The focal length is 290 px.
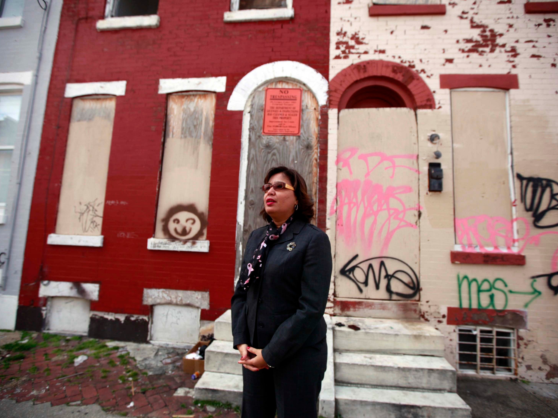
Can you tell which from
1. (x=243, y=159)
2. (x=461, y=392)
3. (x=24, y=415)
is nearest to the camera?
(x=24, y=415)

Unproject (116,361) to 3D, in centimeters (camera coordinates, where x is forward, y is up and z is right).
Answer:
(386, -203, -215)

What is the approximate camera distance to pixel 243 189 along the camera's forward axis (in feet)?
14.9

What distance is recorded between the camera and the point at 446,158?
4258 millimetres

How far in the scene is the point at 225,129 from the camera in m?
4.72

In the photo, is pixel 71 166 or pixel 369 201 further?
pixel 71 166

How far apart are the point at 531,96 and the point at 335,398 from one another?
16.2 feet

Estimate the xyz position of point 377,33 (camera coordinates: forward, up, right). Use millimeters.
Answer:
(4625, 2760, 1553)

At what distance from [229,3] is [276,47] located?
4.04 feet

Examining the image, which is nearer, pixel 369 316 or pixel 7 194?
pixel 369 316

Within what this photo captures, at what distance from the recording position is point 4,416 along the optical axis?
2.77 meters

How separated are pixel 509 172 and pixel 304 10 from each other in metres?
4.04

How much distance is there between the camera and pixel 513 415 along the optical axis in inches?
120

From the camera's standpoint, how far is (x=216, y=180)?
182 inches

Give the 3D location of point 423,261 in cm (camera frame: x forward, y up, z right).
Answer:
(411, -75, 204)

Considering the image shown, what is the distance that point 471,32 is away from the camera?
446 centimetres

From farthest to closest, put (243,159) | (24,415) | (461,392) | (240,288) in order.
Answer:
(243,159), (461,392), (24,415), (240,288)

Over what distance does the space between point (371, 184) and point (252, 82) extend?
8.17ft

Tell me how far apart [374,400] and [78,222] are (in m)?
5.06

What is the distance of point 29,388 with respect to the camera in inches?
126

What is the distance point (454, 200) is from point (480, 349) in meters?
2.08

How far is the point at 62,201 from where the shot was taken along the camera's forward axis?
500 centimetres

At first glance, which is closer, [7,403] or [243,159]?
[7,403]
